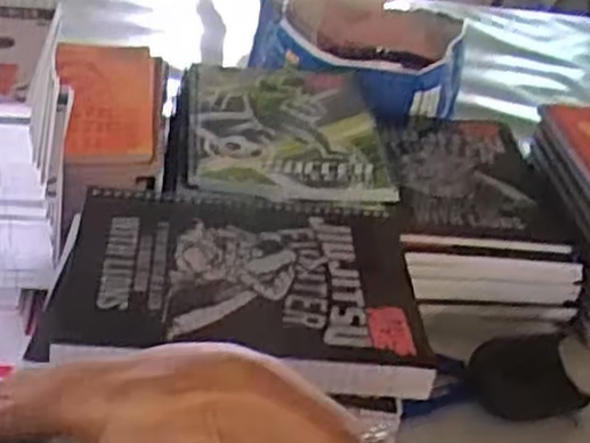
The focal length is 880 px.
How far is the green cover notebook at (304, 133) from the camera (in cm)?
72.2
